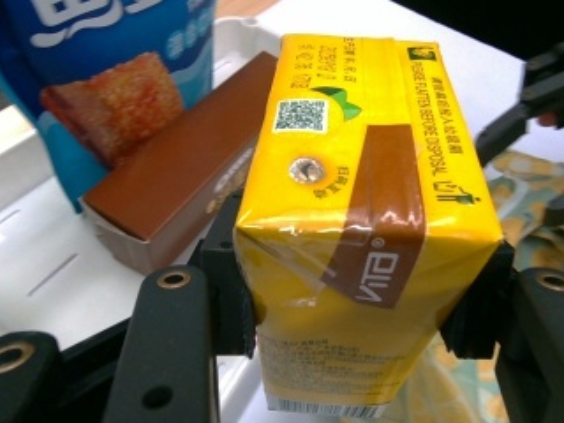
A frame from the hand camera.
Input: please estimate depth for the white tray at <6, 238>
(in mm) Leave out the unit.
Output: 253
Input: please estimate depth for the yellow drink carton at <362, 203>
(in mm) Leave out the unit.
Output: 63
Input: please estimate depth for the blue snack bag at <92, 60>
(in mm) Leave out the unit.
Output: 192
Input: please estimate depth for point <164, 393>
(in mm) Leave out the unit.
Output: 50
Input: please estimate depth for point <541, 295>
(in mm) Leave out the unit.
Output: 63
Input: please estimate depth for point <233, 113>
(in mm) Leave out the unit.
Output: 266
